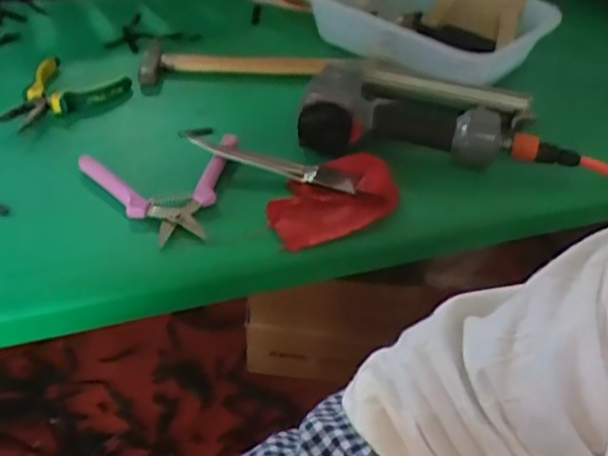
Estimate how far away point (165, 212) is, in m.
0.555
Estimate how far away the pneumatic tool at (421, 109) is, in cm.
64.2
